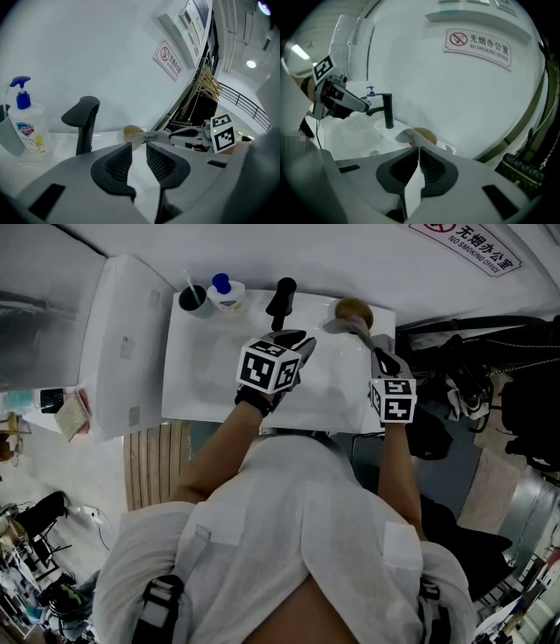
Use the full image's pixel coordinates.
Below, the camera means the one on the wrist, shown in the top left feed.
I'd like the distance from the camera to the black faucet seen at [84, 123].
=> 72mm
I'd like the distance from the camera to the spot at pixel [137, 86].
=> 284mm
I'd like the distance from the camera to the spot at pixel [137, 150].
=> 316mm
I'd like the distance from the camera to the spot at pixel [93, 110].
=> 136mm
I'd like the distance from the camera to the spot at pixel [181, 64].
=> 368mm
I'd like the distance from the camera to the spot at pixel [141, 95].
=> 325mm
